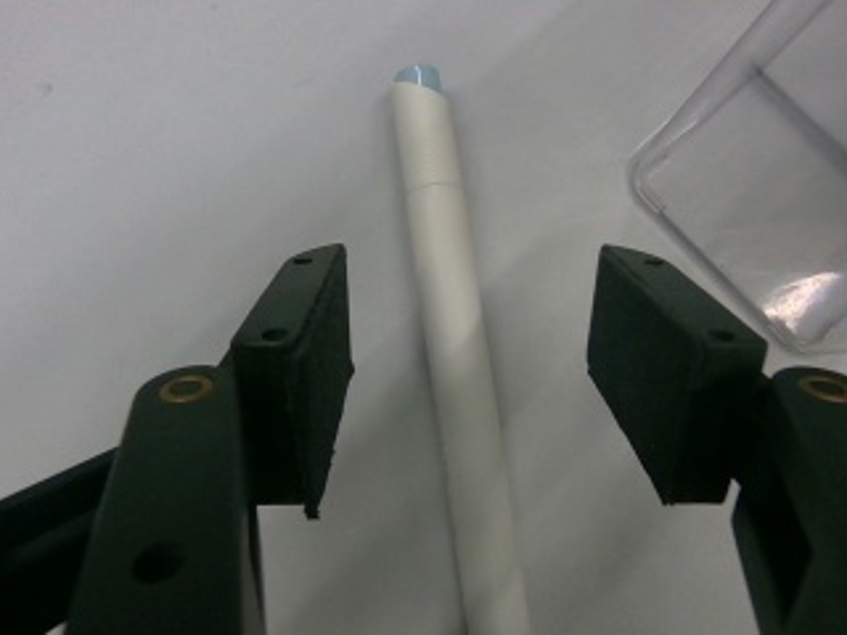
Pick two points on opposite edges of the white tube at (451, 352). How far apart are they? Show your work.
Physical size: about 1.2 cm
Endpoints: (427, 356), (485, 348)
Apparent size = sqrt((485 - 427)^2 + (356 - 348)^2) = 59 px
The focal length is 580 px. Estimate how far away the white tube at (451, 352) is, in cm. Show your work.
Depth = focal length * physical size / apparent size = 580 * 1.2 / 59 = 11.8 cm
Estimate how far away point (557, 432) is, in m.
0.13
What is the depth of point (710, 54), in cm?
13.7
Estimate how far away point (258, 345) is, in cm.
7.2
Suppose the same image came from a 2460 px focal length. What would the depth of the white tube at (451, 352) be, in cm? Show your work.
Depth = focal length * physical size / apparent size = 2460 * 1.2 / 59 = 50.0 cm
